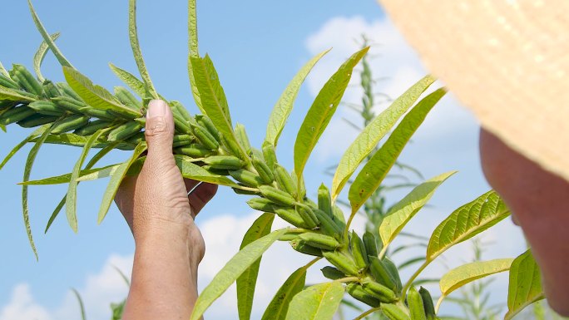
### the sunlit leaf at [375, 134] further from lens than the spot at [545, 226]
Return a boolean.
true

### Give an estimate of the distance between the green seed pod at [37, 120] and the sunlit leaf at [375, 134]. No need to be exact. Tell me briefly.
I'd say 25 cm.

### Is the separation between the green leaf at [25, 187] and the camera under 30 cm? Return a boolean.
false

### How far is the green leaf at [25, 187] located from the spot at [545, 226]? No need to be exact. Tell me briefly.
It comes to 41 cm.

